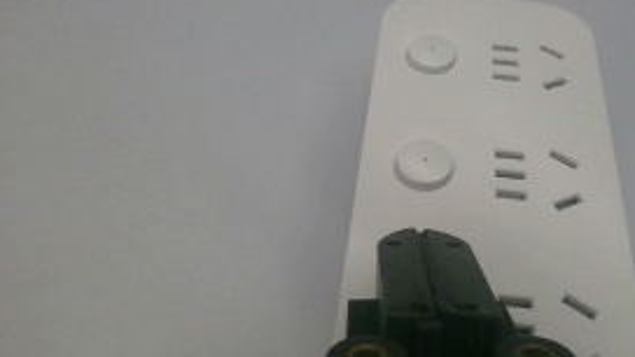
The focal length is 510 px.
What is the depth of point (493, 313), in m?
0.072
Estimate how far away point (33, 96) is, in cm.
18.1
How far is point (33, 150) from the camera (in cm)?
16.9
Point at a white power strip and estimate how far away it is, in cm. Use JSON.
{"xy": [486, 169], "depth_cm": 12.8}
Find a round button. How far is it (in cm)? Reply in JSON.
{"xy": [433, 54], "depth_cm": 14.7}
